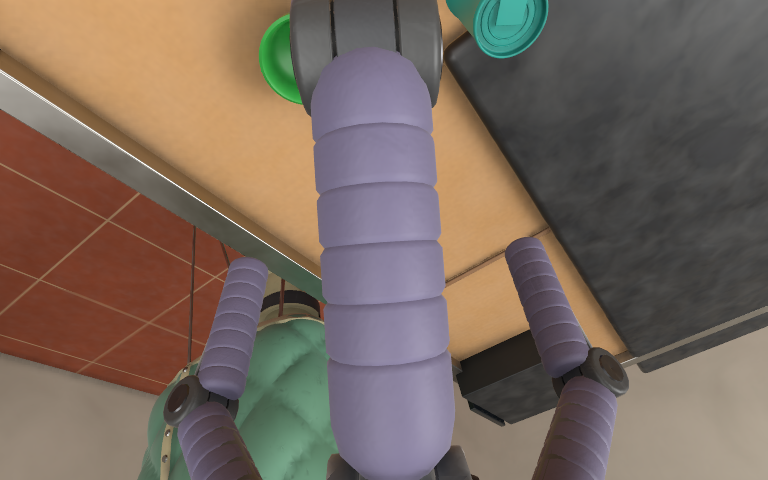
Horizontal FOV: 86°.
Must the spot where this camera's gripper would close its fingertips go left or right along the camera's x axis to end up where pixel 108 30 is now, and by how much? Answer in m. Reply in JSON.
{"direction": "left", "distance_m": 0.187}

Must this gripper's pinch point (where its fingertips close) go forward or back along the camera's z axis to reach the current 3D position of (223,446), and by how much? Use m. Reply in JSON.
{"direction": "back", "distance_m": 0.031}

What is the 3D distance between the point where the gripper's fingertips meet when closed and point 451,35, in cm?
24.6

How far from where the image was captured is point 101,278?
1.54m

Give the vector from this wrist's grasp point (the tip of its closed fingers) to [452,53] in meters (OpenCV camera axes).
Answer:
(0.053, -0.128, 0.184)

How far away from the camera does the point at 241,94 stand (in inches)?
12.98

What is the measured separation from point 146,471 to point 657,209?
74.1cm

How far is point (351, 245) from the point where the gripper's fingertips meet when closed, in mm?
92

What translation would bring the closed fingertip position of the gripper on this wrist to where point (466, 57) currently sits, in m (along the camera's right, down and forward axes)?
(0.064, -0.125, 0.185)

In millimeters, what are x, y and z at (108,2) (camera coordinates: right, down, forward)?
(-181, -156, 272)

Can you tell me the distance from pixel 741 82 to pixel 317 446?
56.5 centimetres

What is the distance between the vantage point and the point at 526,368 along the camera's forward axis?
654 mm

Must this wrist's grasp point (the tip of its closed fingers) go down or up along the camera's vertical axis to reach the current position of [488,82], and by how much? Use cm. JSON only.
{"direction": "up", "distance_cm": 11.3}

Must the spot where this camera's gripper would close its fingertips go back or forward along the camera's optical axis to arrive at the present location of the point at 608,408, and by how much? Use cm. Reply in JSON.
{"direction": "back", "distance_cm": 2.6}

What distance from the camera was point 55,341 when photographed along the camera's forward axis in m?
1.75

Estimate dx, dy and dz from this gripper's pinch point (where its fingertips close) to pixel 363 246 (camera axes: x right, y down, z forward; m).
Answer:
(-0.001, 0.015, -0.091)

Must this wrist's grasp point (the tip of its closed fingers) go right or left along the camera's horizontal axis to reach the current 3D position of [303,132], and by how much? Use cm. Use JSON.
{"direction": "left", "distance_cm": 6.9}

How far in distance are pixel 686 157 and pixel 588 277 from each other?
195 millimetres

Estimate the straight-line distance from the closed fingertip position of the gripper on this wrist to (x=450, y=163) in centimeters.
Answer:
29.5

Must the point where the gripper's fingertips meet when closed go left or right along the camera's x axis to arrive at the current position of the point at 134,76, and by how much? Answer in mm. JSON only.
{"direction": "left", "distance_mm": 184}
